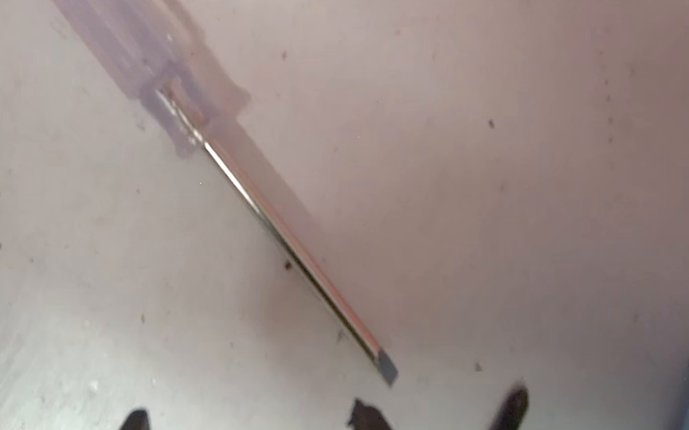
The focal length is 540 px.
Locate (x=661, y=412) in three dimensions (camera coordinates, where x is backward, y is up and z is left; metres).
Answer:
(-0.162, -0.045, -0.078)

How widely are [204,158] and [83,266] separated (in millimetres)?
40

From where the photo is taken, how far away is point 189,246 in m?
0.13

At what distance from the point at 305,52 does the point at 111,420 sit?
0.10 meters

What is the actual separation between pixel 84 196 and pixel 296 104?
5.8 cm

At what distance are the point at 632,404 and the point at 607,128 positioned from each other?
6.6 centimetres

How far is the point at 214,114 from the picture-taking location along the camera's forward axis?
0.430 ft

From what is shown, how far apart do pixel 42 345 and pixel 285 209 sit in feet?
0.23

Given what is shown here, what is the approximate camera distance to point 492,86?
0.477 ft

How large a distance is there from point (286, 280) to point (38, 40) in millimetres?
86

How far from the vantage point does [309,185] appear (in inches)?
5.44

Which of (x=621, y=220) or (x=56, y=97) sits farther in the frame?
(x=621, y=220)

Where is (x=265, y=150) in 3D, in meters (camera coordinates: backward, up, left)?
(-0.135, 0.016, 0.021)

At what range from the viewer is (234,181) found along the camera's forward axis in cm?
13.3

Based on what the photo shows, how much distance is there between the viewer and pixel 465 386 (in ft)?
0.50

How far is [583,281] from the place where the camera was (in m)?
0.15

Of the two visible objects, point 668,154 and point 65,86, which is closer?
point 65,86

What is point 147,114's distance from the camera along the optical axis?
0.13 meters

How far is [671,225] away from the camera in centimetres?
15.9

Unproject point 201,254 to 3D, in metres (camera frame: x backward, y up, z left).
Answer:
(-0.134, -0.009, 0.037)
